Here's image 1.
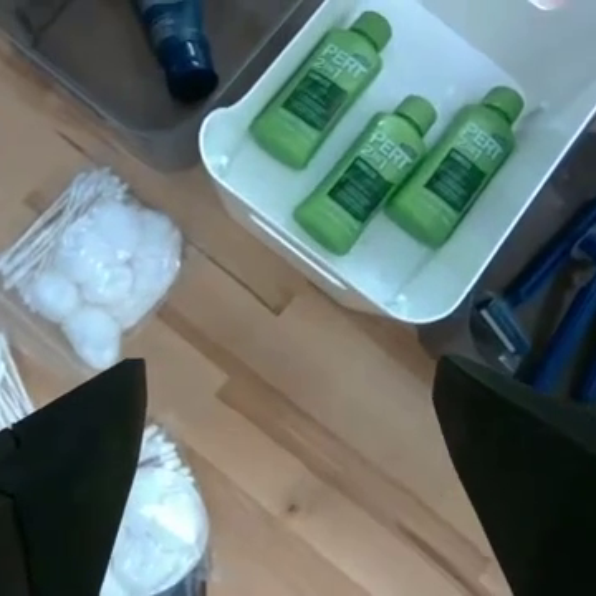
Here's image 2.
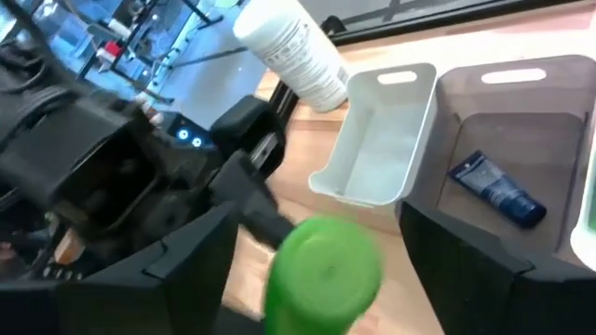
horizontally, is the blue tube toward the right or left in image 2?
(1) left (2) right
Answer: (2) right
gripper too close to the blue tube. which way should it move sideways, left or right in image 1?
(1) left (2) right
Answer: (2) right
